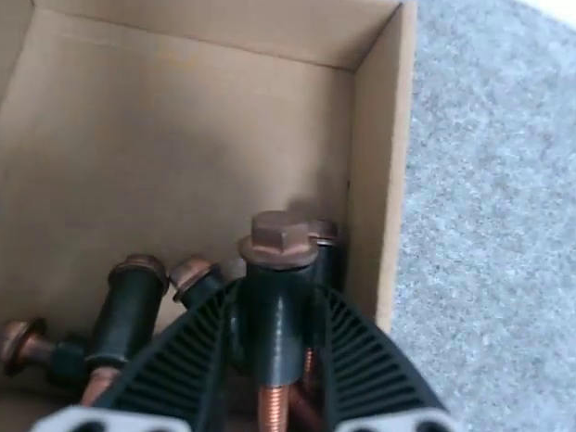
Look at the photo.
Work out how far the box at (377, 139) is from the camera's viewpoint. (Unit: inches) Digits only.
5.8
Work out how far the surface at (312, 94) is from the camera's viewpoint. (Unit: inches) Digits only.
7.3
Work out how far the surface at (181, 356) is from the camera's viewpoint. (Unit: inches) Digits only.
3.6
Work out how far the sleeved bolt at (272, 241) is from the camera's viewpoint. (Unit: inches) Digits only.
4.3
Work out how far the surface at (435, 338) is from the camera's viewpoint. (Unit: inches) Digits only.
6.9
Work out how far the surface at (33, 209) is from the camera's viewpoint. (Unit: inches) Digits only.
6.5
